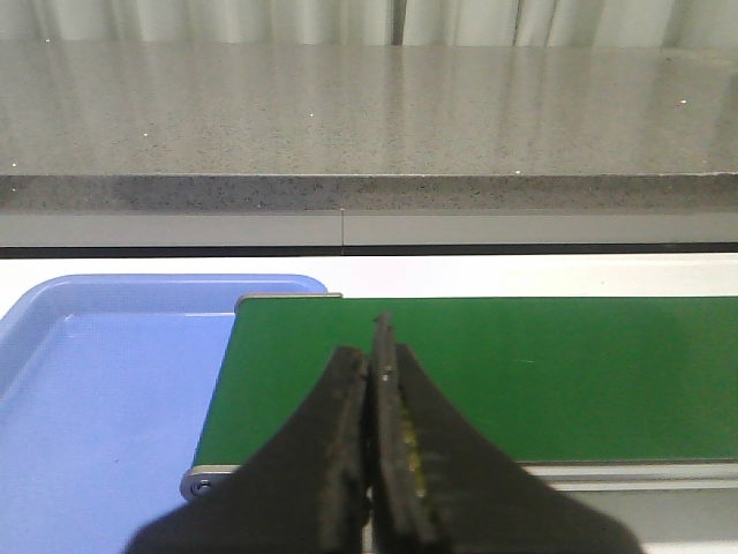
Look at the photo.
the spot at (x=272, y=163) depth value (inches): 22.8
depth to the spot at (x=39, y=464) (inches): 14.8
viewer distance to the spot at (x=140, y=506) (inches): 13.9
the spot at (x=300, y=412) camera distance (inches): 3.5
